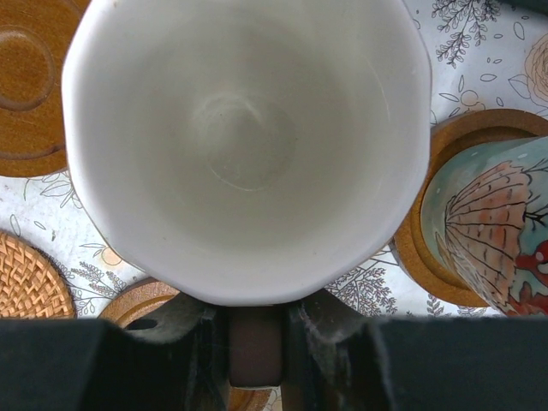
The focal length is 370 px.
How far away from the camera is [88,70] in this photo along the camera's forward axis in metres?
0.077

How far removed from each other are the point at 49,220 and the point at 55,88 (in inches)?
2.81

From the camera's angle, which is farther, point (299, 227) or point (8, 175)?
point (8, 175)

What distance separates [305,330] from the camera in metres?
0.070

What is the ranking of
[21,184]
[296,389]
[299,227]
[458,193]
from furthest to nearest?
[21,184]
[458,193]
[299,227]
[296,389]

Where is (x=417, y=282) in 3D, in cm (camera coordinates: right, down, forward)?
(8.0, 4.3, 21.0)

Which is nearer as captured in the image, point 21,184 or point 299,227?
point 299,227

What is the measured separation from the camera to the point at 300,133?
0.106 meters

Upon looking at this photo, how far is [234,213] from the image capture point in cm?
10.0

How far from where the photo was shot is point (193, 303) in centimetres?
8.8

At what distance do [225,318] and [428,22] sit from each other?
18.7cm

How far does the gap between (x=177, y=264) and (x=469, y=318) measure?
0.212 feet

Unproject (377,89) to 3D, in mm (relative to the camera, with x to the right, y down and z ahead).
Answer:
(23, -26, 85)

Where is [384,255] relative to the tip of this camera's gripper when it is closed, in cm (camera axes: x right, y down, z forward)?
(7.2, 0.9, 6.8)

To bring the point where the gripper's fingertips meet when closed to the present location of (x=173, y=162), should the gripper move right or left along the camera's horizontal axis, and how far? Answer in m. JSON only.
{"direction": "left", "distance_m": 0.019}

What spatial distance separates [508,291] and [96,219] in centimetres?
13.5

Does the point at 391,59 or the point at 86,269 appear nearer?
the point at 391,59

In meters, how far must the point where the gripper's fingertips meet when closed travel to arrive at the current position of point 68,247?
0.121

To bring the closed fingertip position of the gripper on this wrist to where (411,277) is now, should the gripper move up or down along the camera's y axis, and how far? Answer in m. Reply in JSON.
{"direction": "down", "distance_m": 0.022}

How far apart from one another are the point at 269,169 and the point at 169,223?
0.036 metres

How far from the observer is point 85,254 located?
20.4 cm

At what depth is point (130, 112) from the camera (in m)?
0.086

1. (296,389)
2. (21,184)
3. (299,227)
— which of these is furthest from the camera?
(21,184)

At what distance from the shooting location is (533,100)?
0.208 meters

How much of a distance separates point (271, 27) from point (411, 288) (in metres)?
0.180

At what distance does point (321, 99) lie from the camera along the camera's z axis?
0.320 feet

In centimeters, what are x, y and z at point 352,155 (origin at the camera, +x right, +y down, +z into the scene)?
(1.9, -1.2, 9.2)
